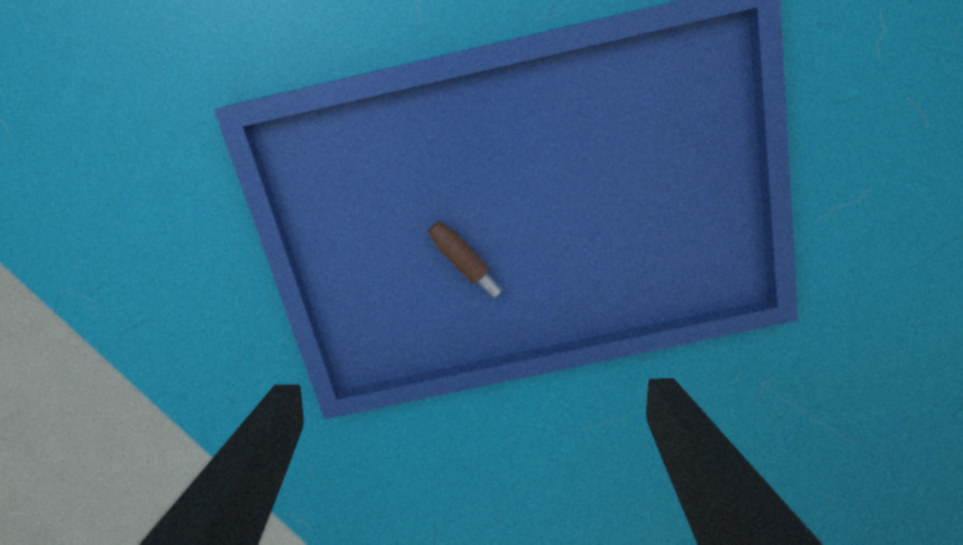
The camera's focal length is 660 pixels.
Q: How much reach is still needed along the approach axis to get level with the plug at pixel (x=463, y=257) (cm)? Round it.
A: approximately 11 cm
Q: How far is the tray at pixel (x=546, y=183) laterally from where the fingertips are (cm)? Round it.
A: right 3 cm
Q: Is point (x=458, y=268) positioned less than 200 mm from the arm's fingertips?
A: yes
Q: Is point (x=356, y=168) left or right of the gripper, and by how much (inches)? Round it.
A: left 2 in
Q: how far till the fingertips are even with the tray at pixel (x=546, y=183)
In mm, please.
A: approximately 123 mm
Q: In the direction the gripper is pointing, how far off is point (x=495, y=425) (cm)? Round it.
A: approximately 13 cm
